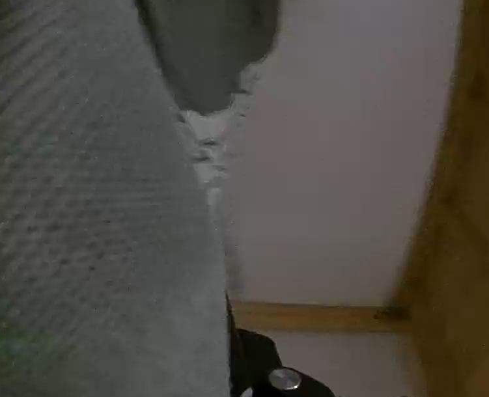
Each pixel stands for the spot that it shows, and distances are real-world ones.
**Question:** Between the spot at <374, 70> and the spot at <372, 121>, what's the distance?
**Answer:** 0.6 ft

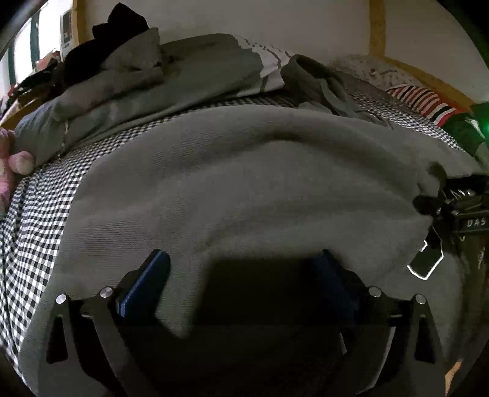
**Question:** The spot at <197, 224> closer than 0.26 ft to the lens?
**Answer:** no

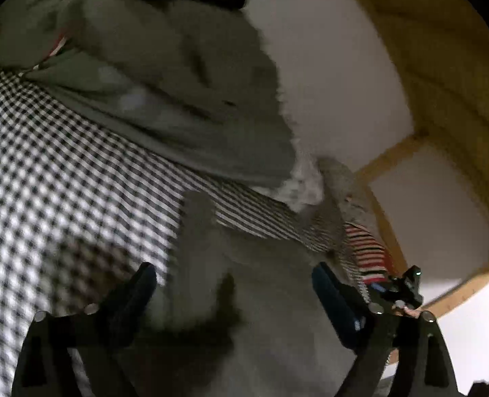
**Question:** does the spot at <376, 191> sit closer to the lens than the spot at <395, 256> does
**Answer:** no

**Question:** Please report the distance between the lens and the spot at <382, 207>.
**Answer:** 4.4 ft

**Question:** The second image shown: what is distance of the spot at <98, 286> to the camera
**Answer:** 0.3 ft

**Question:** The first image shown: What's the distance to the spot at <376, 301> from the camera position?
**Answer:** 5.8 ft

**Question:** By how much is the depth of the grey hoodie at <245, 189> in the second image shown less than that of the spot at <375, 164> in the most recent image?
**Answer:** 4.6 ft

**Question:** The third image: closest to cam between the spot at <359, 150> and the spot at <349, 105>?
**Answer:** the spot at <349, 105>

